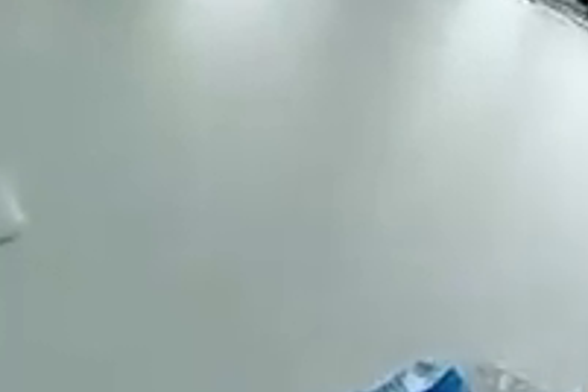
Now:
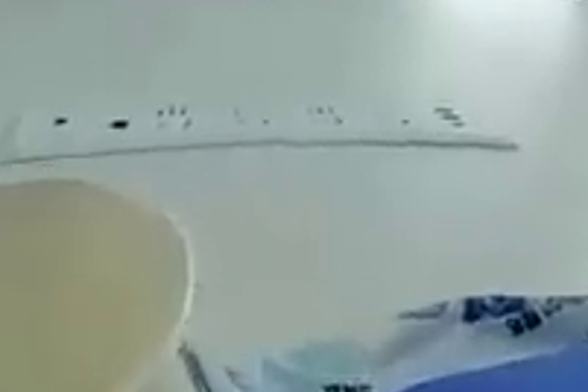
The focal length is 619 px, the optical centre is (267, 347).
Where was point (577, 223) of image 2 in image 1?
[42, 355]
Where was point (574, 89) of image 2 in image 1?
[168, 96]
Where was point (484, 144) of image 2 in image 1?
out of view
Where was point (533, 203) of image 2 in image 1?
out of view
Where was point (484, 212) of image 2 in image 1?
out of view
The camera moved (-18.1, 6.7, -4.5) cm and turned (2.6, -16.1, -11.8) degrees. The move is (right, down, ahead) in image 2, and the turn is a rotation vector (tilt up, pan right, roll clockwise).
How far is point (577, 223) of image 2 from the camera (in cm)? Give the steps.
In image 1: (42, 355)
Lens distortion: too large to triangulate
Depth by eye ≈ 28.7 cm
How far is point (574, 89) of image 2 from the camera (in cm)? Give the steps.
In image 1: (168, 96)
Lens distortion: too large to triangulate
Depth by eye ≈ 44.3 cm
